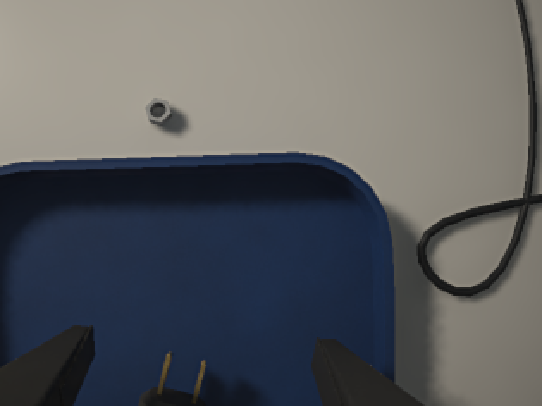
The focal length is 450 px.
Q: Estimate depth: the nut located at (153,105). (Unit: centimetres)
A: 17.7
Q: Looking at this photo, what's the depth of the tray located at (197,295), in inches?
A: 6.6
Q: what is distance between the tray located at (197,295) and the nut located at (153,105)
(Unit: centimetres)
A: 7.9
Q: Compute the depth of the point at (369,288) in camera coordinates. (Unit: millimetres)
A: 174
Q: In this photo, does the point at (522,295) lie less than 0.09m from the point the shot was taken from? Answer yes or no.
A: No
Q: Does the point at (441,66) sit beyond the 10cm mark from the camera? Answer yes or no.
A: Yes
